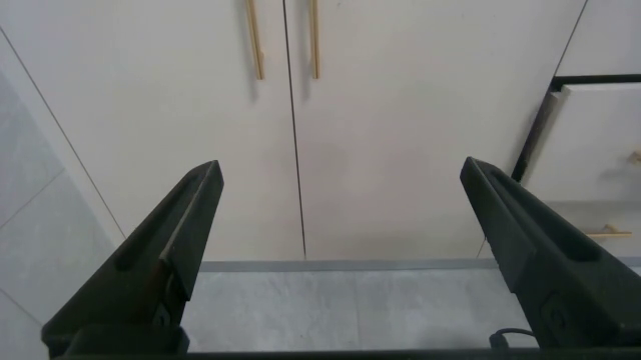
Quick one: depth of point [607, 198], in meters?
0.62 m
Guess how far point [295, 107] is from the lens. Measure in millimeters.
503 mm
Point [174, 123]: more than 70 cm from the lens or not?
nope
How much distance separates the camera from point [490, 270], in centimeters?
82 cm
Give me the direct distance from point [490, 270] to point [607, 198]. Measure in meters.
0.30 m
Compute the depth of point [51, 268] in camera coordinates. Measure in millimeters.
555 mm
